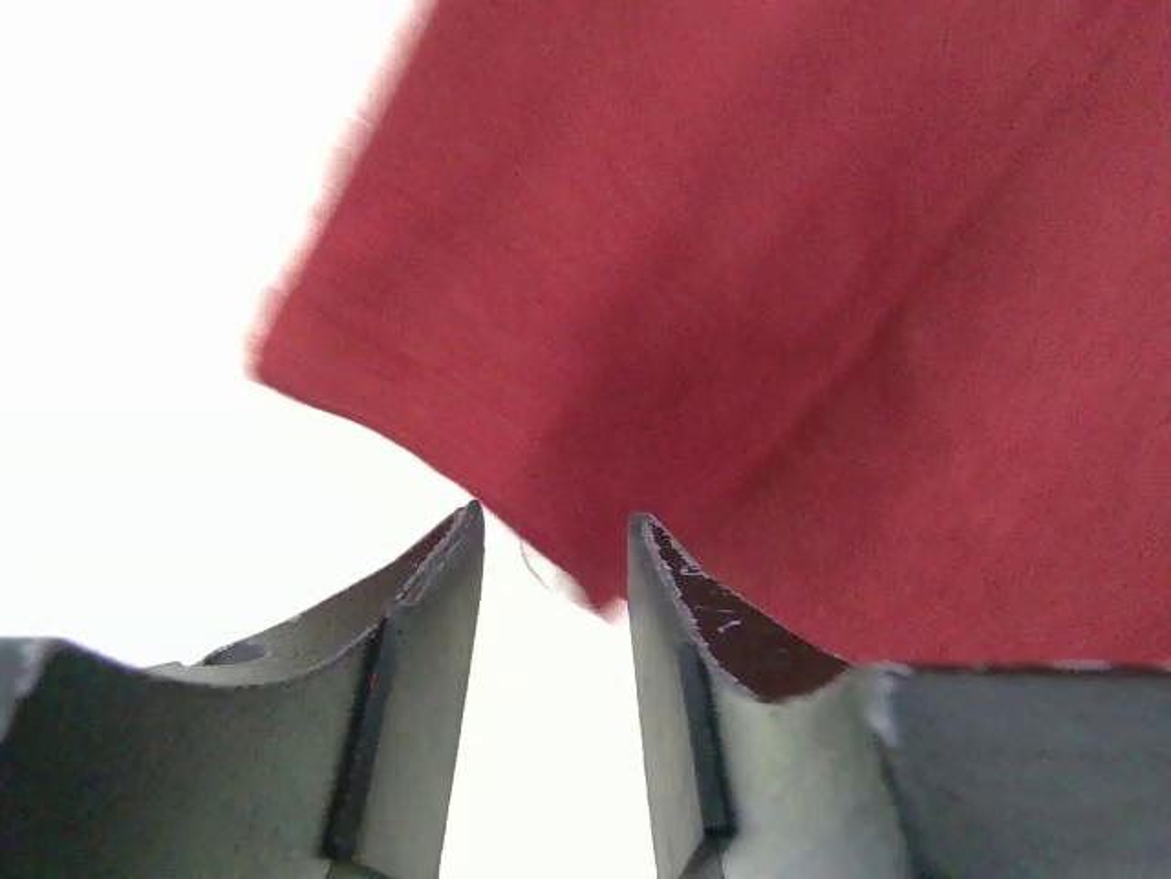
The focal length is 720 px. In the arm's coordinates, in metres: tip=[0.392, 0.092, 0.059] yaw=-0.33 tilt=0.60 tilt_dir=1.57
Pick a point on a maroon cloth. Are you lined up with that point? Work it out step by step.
Maroon cloth: pixel (794, 279)
Going straight down, the gripper lands at: (601, 457)
Error right in the picture: about 0.046 m
Error up in the picture: about 0.048 m
Picture right, in the arm's axes = (cos(yaw), sin(yaw)) = (cos(-0.33), sin(-0.33)) = (0.946, -0.324)
Picture up, in the arm's axes = (-sin(yaw), cos(yaw)) = (0.324, 0.946)
Move = error right * picture right + error up * picture up = 0.046 * (0.946, -0.324) + 0.048 * (0.324, 0.946) = (0.059, 0.031) m
Target = tip + move = (0.392, 0.092) + (0.059, 0.031) = (0.451, 0.123) m
Distance to move = sqrt(0.059^2 + 0.031^2) = 0.067 m
Lined up (within 0.02 m)? 0.067 >= 0.02, so no
